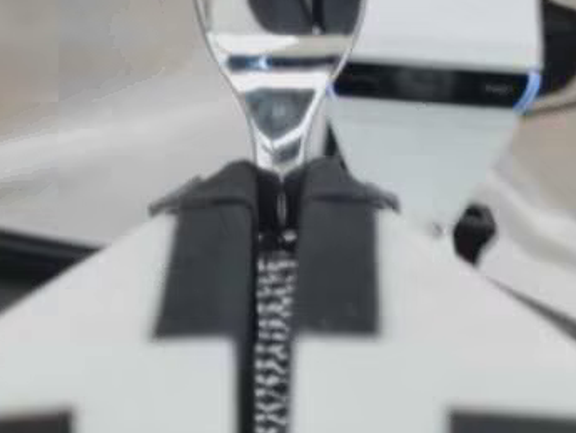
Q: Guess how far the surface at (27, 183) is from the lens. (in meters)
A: About 0.787 m
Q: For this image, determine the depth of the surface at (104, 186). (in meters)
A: About 0.797 m
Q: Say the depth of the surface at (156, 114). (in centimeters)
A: About 79.1 cm
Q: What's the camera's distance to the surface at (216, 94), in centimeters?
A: About 78.3 cm
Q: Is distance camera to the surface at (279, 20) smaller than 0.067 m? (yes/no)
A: No
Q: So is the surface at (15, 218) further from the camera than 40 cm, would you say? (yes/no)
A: Yes
